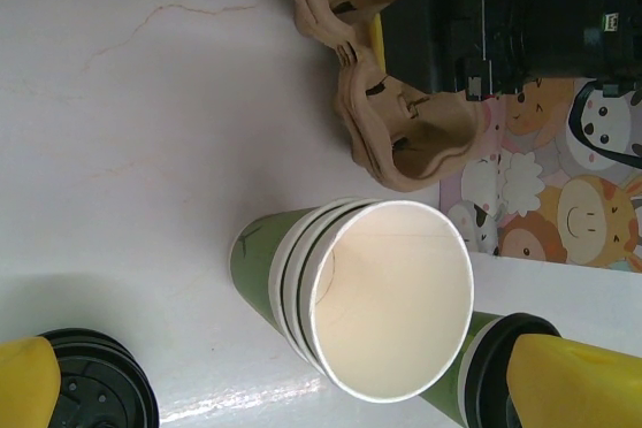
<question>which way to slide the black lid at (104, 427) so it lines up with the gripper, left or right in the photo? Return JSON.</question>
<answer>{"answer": "right"}</answer>
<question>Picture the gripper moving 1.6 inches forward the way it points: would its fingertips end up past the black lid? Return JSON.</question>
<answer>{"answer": false}</answer>
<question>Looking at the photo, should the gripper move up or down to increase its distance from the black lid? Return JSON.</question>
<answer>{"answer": "up"}</answer>
